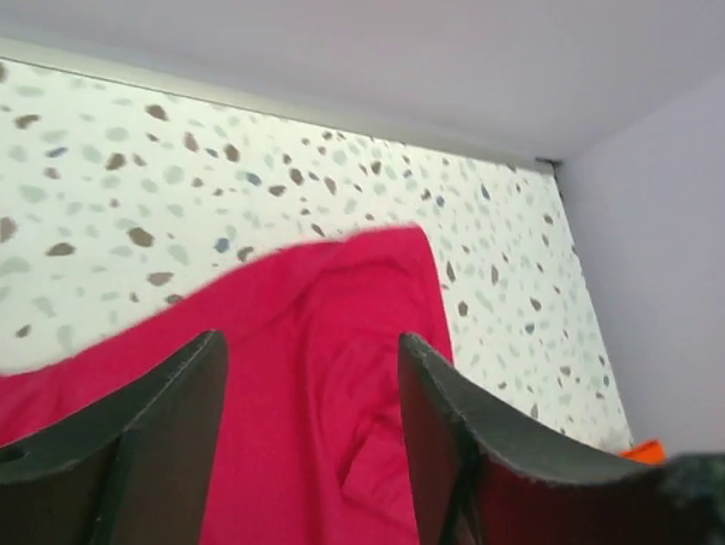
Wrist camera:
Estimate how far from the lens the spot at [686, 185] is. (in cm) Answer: 73.5
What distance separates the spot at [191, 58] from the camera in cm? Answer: 51.5
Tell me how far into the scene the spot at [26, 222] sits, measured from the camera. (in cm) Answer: 39.9
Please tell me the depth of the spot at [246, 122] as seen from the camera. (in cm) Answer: 54.5
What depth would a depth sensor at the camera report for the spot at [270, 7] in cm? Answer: 47.1
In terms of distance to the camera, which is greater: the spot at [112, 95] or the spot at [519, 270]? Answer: spot at [519, 270]
